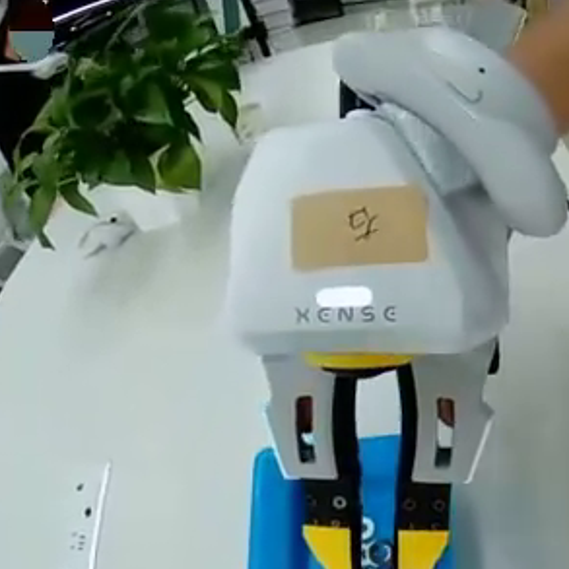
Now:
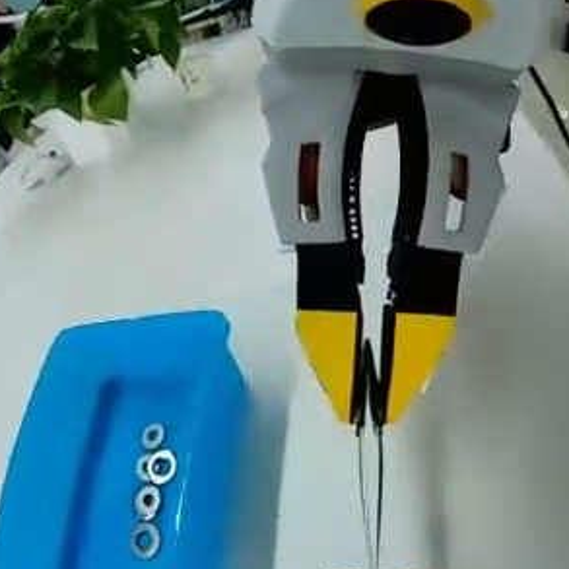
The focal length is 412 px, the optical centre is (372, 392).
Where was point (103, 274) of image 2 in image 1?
[242, 363]
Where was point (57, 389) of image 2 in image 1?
[270, 495]
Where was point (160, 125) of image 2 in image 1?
[224, 184]
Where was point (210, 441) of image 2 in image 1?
hidden
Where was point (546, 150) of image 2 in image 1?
out of view
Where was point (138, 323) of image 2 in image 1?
hidden
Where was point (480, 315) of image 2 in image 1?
out of view
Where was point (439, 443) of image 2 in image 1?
out of view
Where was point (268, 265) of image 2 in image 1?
hidden
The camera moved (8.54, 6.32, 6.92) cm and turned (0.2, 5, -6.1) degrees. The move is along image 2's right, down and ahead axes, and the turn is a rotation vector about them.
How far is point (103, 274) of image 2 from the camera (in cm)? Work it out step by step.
In image 1: (242, 363)
Lens distortion: too large to triangulate
Depth by eye ≈ 29.8 cm
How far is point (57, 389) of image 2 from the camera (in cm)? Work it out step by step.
In image 1: (270, 495)
Lens distortion: too large to triangulate
Depth by eye ≈ 18.9 cm
